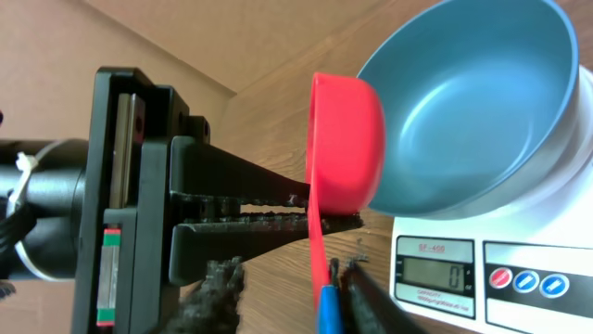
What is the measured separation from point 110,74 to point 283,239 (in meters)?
0.084

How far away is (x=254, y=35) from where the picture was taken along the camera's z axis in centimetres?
65.4

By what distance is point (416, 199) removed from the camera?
0.808 feet

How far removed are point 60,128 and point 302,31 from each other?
58.5 centimetres

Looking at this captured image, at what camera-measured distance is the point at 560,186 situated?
7.40 inches

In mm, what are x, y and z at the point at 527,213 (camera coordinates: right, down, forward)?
(159, 33, 203)

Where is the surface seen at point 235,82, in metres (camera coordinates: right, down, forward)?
(-0.164, -0.236, 0.851)

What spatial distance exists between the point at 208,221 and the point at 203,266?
0.62 inches

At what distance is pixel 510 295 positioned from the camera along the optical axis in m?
0.200

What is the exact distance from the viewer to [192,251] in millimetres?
99

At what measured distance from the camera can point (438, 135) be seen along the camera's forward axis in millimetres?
262

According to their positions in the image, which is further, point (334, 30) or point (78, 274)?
point (334, 30)

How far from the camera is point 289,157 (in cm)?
53.1

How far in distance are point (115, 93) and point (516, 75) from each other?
0.260 metres

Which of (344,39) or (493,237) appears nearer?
(493,237)

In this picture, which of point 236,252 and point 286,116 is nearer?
point 236,252

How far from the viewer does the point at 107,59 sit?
2.328 feet

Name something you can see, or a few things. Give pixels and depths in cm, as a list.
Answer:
- display [428,273]: 24.7 cm
